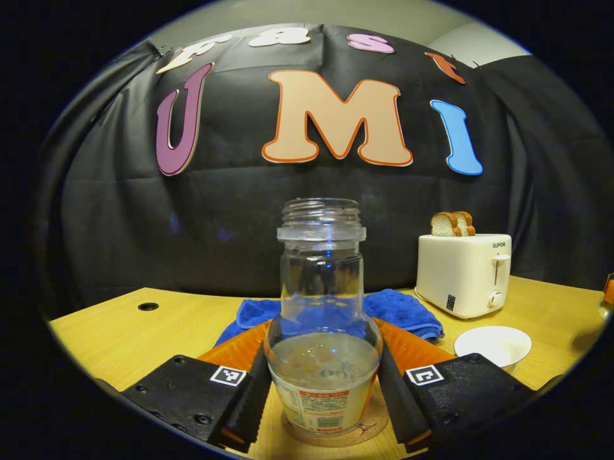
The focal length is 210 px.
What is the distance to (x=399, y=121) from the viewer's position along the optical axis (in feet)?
1.314

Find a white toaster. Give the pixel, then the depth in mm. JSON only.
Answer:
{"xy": [464, 273], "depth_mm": 236}

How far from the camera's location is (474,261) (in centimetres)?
22.1

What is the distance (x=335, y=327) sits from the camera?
8.6 centimetres

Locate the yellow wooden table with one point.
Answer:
[127,332]

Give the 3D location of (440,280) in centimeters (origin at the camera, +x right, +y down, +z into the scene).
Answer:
(23.2, 10.1, 29.2)

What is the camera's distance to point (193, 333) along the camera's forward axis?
0.858 ft

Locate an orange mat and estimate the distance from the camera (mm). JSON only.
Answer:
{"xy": [236, 348], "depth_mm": 92}

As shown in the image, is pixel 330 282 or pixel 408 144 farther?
pixel 408 144

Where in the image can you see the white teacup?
(493, 345)

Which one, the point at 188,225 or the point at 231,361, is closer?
the point at 231,361

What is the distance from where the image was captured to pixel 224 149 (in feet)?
1.314

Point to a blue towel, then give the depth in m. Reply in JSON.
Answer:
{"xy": [402, 310], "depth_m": 0.248}

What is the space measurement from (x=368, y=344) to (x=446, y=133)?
0.604 meters

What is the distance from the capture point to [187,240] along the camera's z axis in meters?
0.420

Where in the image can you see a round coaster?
[344, 440]

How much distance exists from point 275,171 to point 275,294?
1.001 ft

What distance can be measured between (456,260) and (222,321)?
16.56 inches

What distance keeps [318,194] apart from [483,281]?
356mm

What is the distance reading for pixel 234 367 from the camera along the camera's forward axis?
7.2 cm

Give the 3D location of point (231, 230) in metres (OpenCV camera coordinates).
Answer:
(-0.163, 0.002, 0.418)

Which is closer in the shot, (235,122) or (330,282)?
(330,282)

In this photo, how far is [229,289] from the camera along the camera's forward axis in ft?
1.442
